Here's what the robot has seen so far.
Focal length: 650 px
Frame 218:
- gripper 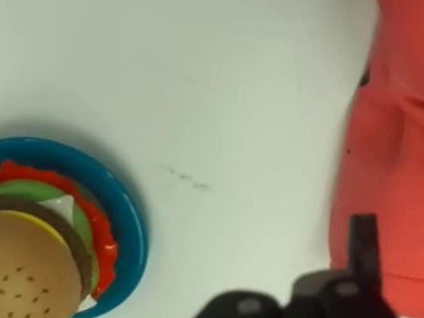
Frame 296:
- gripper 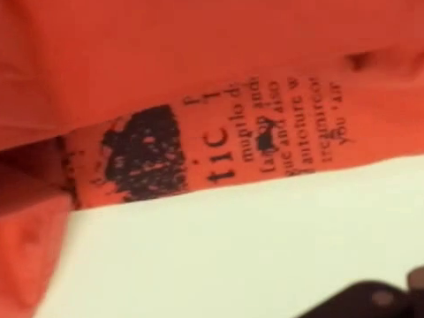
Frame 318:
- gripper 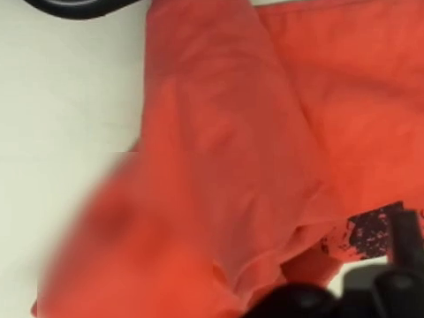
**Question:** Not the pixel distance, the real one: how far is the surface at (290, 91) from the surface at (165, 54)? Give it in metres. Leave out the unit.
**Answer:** 0.063

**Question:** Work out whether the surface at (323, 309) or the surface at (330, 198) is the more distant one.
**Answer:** surface at (330, 198)

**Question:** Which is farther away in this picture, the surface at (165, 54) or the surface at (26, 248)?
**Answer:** surface at (26, 248)

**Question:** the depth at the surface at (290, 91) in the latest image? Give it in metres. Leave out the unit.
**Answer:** 0.325

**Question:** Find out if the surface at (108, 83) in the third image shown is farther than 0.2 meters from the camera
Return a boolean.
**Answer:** True

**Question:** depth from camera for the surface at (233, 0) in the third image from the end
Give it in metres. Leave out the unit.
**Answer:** 0.281

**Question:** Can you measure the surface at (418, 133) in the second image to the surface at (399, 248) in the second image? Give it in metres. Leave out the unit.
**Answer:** 0.065

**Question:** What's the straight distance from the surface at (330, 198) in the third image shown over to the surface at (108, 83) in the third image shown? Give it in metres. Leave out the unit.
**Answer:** 0.136

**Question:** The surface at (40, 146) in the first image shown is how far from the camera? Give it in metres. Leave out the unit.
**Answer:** 0.322

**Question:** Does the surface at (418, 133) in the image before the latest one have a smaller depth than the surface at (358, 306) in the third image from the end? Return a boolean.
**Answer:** False

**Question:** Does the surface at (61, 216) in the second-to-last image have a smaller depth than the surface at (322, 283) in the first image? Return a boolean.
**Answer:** False

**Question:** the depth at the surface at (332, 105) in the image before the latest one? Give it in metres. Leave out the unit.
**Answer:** 0.278

